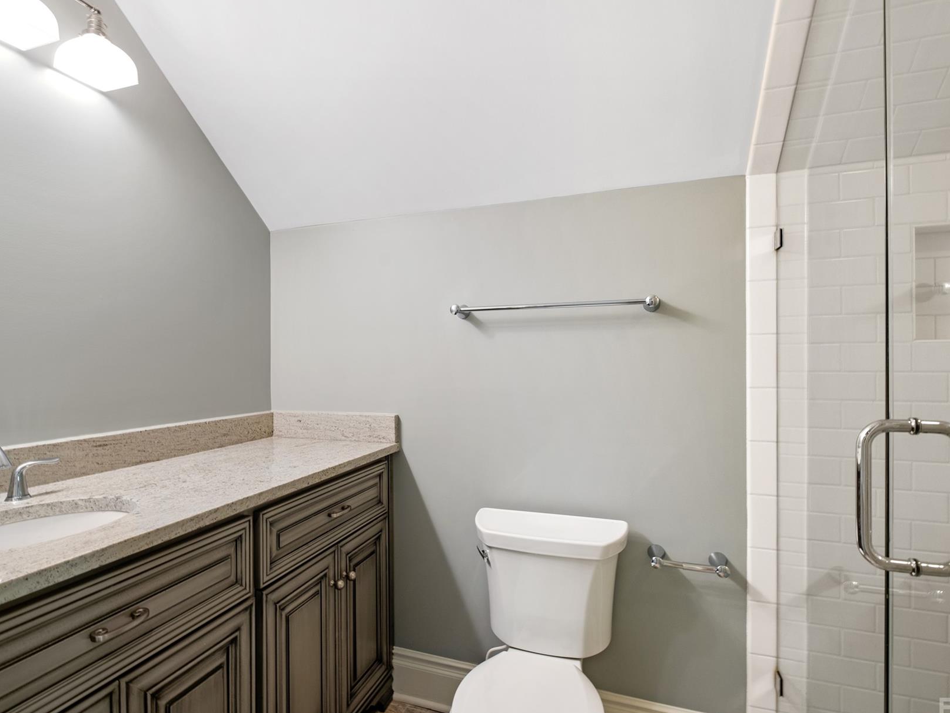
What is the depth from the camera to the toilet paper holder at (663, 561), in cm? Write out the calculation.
Opposite edges: (647, 554), (729, 566)
Physical size across the view: about 24.2 cm
Size in the image = sqrt((729 - 647)^2 + (566 - 554)^2) = 83 px
Focal length: about 500 px
Distance = focal length * physical size / size in the image = 500 * 24.2 / 83 = 145.8 cm
